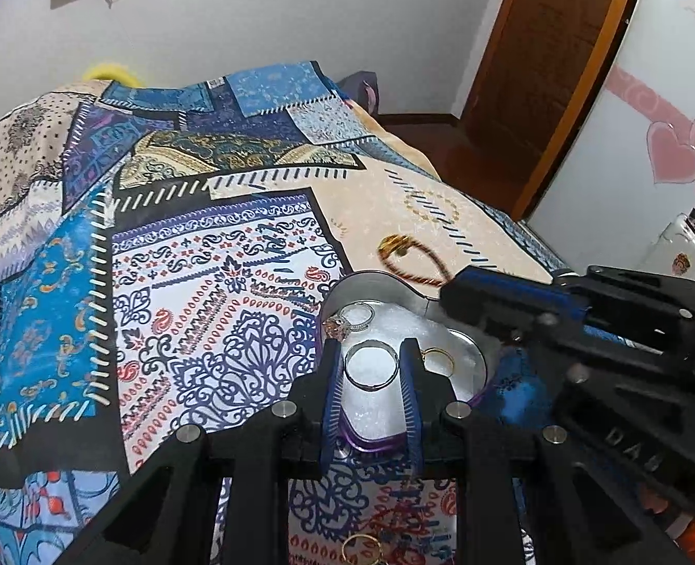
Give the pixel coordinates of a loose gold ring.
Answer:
(360, 550)

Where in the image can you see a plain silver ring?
(371,365)

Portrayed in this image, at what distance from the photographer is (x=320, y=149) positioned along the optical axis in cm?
31.8

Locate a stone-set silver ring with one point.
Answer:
(349, 320)

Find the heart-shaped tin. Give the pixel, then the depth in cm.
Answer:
(468, 350), 17.0 cm

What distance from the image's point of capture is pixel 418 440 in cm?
7.3

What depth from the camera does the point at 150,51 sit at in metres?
0.80

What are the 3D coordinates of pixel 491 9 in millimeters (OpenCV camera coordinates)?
(848, -1674, 1263)

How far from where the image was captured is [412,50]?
139.2 cm

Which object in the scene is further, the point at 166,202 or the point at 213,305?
the point at 166,202

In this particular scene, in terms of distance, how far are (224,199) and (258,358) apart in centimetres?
13.1

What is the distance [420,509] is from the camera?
125 mm

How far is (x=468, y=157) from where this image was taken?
1.74 meters

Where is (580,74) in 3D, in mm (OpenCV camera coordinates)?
(1149, -1046, 1020)

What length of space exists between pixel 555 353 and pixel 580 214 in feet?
3.87

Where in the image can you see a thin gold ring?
[437, 359]

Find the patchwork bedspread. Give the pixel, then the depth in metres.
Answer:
(191, 298), 0.187 metres

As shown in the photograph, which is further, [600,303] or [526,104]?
[526,104]

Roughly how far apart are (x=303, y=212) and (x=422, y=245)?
9.9 cm

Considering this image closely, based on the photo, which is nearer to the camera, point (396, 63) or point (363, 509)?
point (363, 509)

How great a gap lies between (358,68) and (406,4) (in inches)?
17.60

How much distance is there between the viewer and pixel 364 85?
121.3cm

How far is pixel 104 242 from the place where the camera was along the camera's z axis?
7.39 inches
